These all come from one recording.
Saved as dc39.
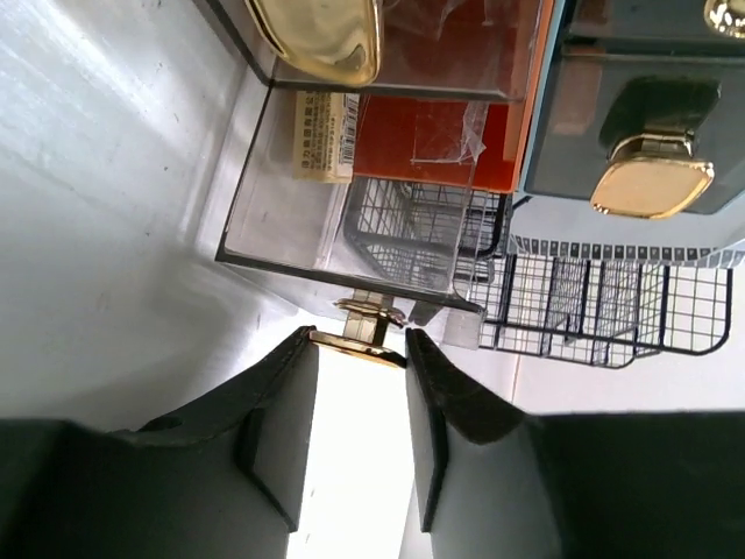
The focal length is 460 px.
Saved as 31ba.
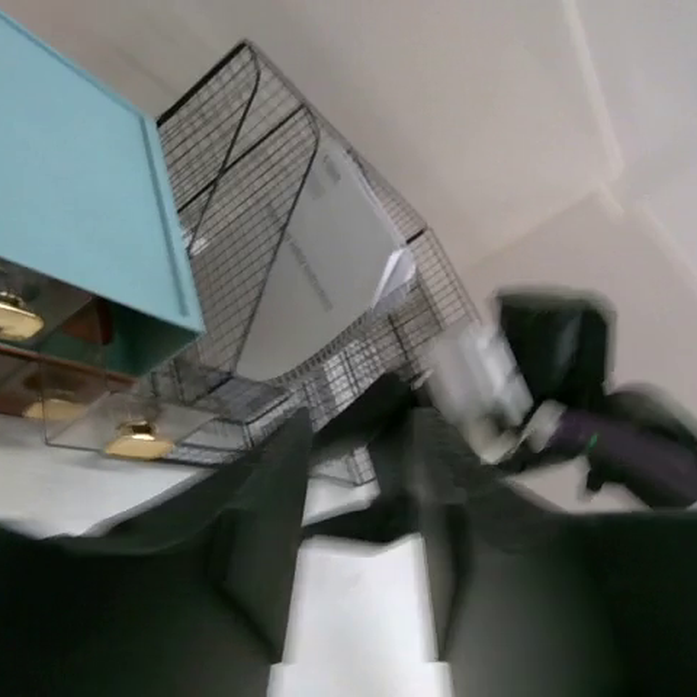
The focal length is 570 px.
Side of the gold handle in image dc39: right.
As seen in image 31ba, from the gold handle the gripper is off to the right.
